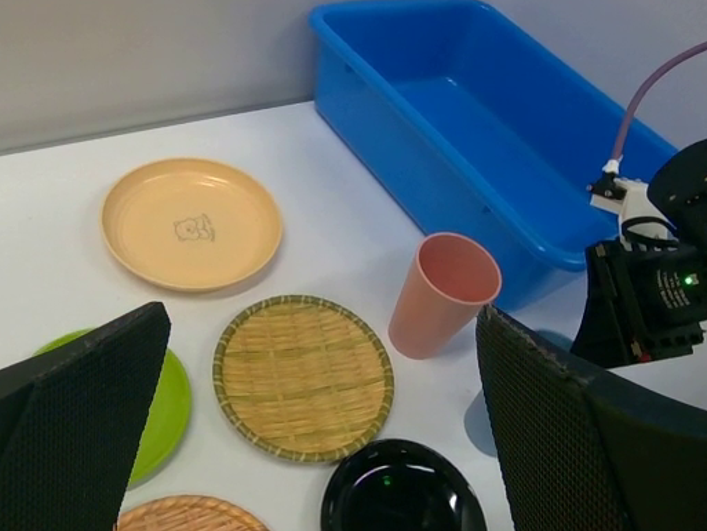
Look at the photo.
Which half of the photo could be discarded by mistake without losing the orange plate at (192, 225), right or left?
right
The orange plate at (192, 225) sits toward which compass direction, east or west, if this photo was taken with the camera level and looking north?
west
